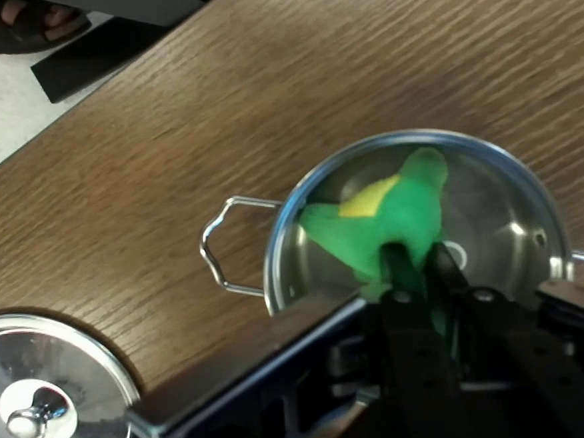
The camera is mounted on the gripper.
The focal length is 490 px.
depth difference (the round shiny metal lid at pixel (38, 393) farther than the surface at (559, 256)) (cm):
7.9
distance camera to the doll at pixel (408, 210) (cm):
16.7
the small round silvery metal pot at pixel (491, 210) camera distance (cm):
17.6
